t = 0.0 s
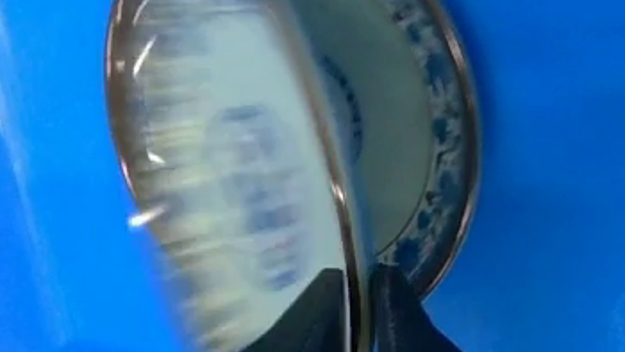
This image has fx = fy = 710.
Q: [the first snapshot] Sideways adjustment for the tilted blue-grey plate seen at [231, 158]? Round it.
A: The side-to-side move that centers the gripper on the tilted blue-grey plate seen at [231, 158] is 0.04 metres left.
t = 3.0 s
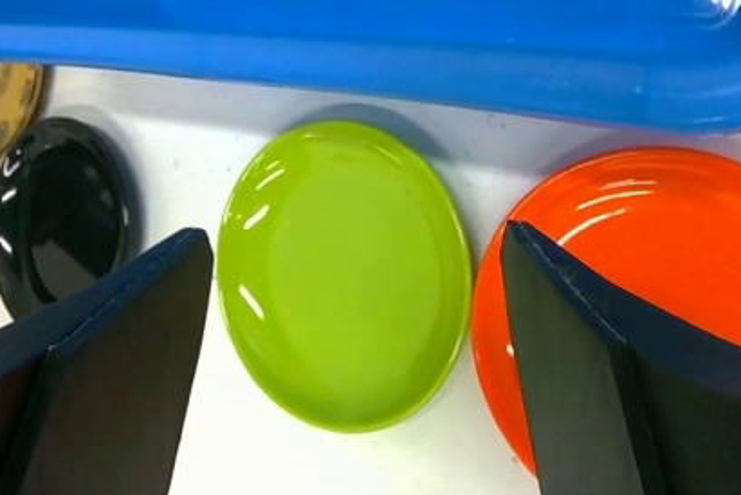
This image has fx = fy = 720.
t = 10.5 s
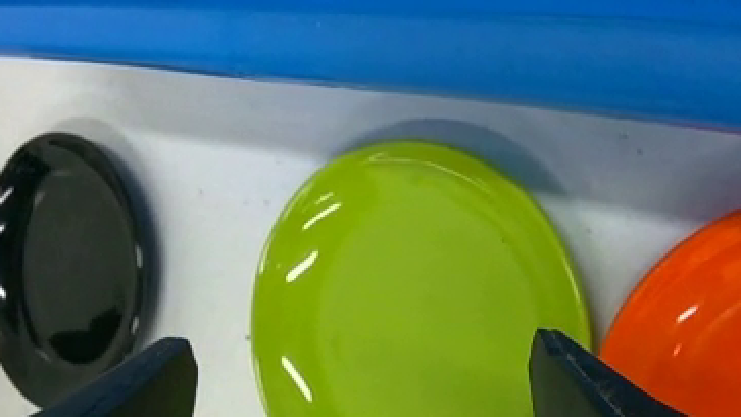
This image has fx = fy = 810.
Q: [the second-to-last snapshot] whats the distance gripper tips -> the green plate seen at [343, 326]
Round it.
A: Straight-line range from the fingertips to the green plate seen at [343, 326]: 0.22 metres.
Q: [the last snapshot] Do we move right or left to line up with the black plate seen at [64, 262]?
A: To line up with the black plate seen at [64, 262], the gripper must shift left.
